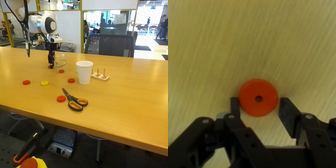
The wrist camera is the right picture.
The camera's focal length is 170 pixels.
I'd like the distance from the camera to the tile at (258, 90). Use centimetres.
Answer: Depth: 16.3 centimetres.
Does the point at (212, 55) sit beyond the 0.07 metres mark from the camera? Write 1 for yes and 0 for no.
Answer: 1
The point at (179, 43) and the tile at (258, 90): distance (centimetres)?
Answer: It comes to 8.5 centimetres.
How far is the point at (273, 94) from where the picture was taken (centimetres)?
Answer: Looks like 16.6 centimetres.
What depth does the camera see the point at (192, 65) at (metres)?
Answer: 0.157 metres, roughly.
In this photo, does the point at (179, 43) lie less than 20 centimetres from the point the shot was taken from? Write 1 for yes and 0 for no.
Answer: 1
